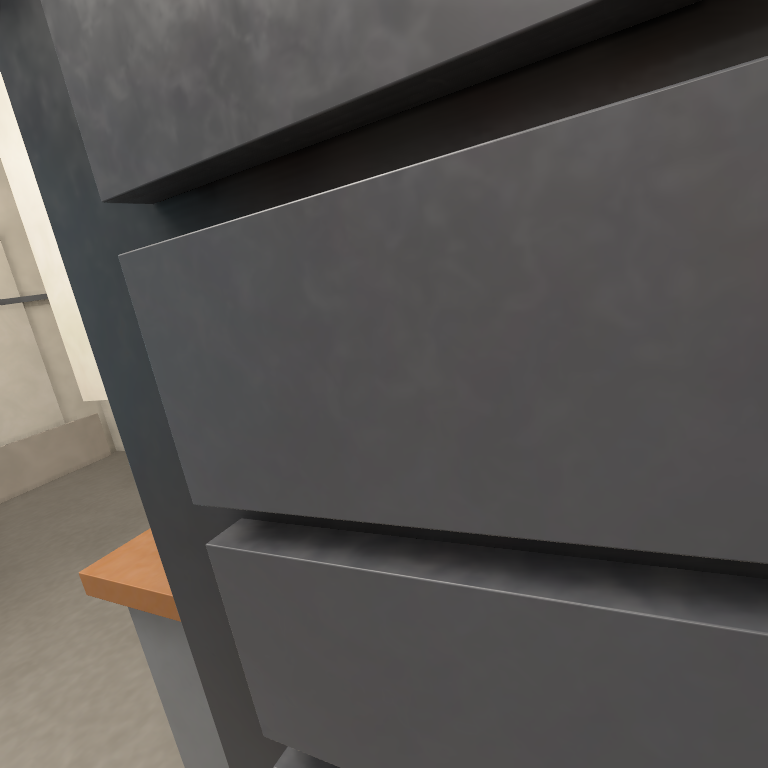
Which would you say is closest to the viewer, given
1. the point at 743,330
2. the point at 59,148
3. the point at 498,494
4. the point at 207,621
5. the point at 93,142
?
the point at 743,330

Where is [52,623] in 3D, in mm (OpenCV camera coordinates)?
(-1537, 1110, 2287)

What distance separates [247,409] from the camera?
473mm

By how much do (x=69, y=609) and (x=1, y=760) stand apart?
84.2 cm

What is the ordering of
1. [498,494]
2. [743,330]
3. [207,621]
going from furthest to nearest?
[207,621], [498,494], [743,330]

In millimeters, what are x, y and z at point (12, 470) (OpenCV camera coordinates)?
(-3186, 742, 4230)

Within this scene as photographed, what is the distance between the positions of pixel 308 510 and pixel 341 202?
0.923 ft

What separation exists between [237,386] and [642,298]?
347mm

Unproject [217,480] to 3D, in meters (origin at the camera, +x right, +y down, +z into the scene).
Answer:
(-0.178, 0.103, 0.526)

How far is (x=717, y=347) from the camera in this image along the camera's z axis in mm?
280

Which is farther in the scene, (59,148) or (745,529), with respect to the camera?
(59,148)

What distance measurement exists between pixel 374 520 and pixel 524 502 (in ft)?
0.46

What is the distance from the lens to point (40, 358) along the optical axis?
4.49 m

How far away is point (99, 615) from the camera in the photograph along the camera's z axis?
89.67 inches

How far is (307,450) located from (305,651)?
24.9 centimetres

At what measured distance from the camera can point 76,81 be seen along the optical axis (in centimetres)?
45.4

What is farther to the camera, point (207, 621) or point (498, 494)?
point (207, 621)

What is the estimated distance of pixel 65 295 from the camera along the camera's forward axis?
3.12 metres

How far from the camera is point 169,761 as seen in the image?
1471 millimetres

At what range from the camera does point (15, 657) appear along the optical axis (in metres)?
2.09

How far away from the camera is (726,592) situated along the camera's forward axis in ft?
1.15

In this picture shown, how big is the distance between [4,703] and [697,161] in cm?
258.9

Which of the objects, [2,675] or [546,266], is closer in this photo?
[546,266]
